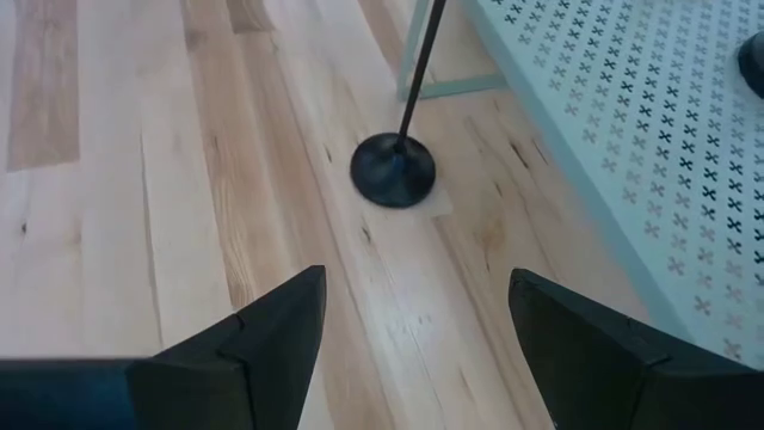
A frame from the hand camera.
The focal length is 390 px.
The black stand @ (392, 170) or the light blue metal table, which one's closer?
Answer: The light blue metal table
